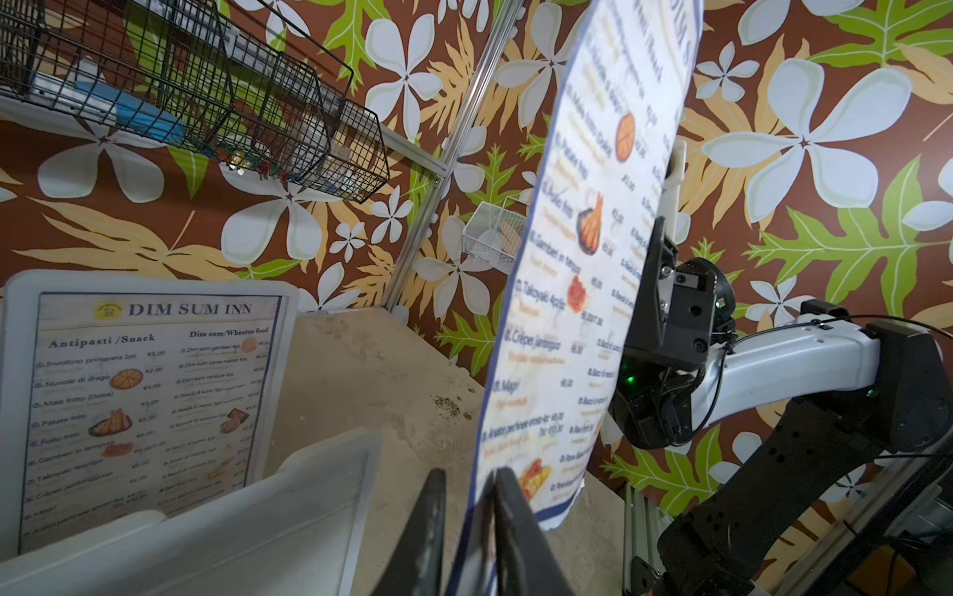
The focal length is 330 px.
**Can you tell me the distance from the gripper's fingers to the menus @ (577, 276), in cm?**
approx. 6.4 cm

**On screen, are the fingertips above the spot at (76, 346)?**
no

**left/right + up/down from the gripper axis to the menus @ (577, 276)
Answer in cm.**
right by 3.1 cm / up by 4.7 cm

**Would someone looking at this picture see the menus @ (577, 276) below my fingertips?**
no

